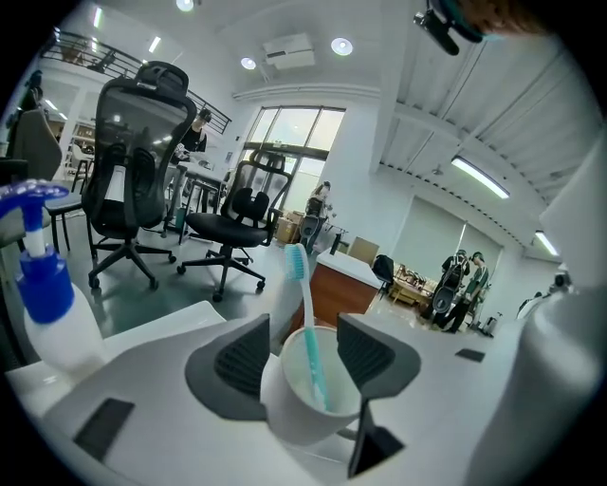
How far from the camera would you say the point at <301, 114> is, in m? Round it. Number only.
3.8
Please determine how far apart the point at <402, 273> and the point at <303, 140> are. In m, please. Round it. Number only.
4.6
So which is further, the point at <192, 268> or the point at <303, 140>?
point at <303, 140>
The point at <300, 173> from the point at <395, 218>, distance, in m? Round it. Number only.
2.9
Measure the straight-line distance from the point at <193, 164> to the point at <301, 114>. In m, please. Round it. Number only.
4.6
The point at <395, 218> vs the point at <193, 164>: how much deeper into the scene is the first, in m? Round it. Number only.
1.9
Find the distance between the point at <402, 273> and the camera. In m, please. Round it. Number only.
2.8
